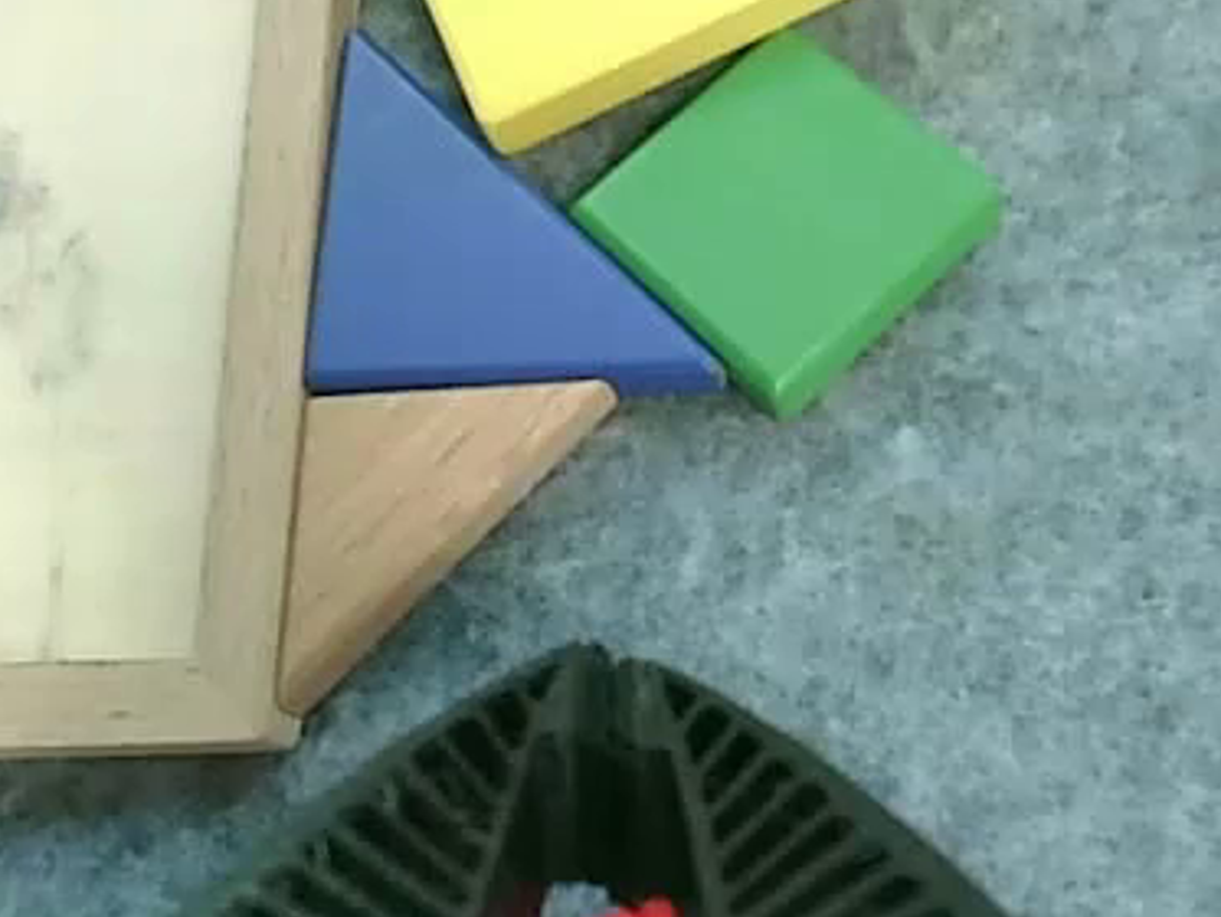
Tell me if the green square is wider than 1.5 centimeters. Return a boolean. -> true
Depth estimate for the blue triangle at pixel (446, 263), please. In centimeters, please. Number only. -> 16.7
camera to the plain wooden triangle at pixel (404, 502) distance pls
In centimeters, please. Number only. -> 15.8
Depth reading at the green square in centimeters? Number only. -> 16.3
